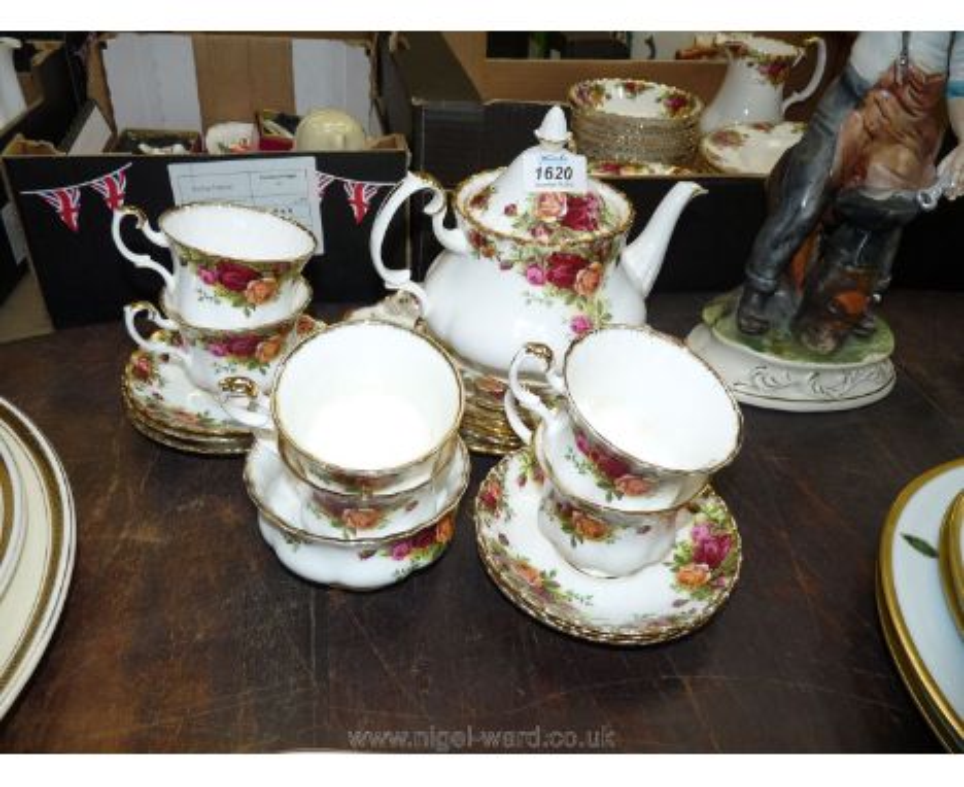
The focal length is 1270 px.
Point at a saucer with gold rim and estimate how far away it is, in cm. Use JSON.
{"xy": [604, 598], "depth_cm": 72.4}
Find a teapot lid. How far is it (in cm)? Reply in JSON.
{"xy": [540, 207], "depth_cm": 77.5}
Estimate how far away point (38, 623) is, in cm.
65.5
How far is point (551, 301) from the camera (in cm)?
77.8
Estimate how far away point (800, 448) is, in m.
0.88
